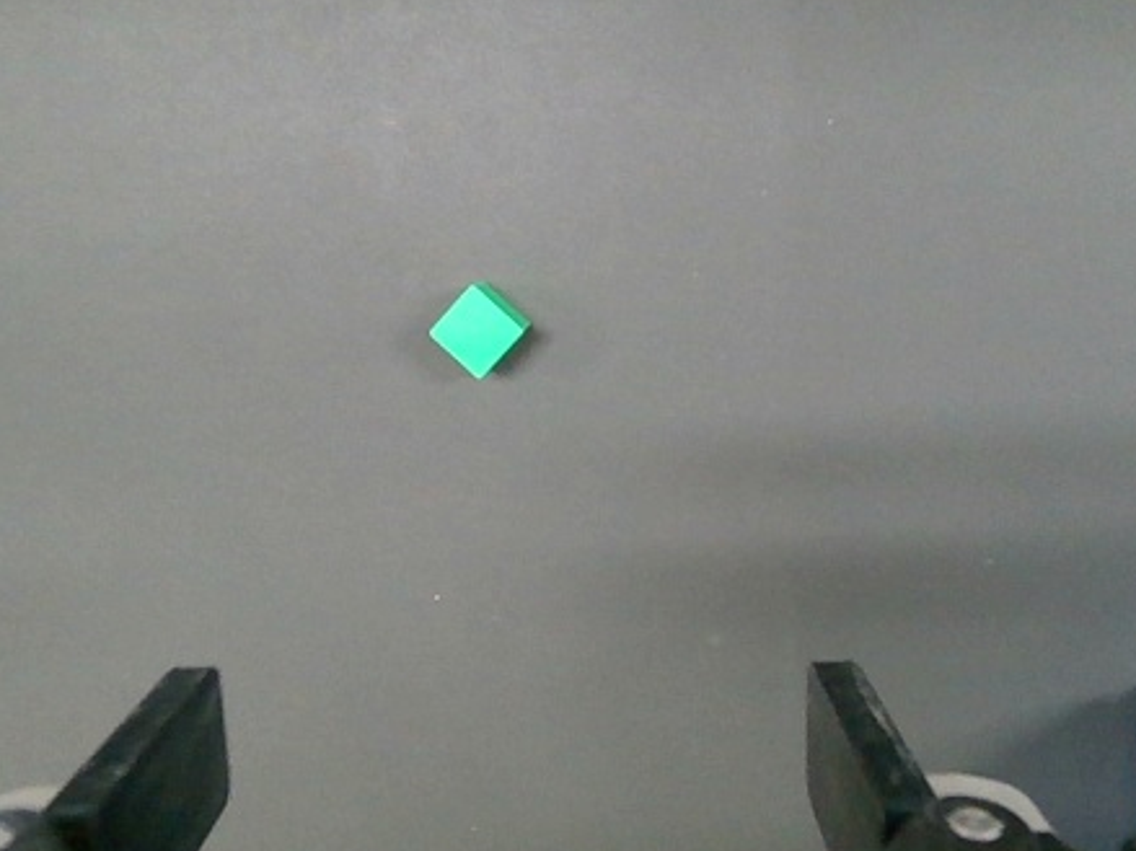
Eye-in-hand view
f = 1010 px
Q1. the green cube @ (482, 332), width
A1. 4.2 cm

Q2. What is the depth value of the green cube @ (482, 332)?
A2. 52.3 cm

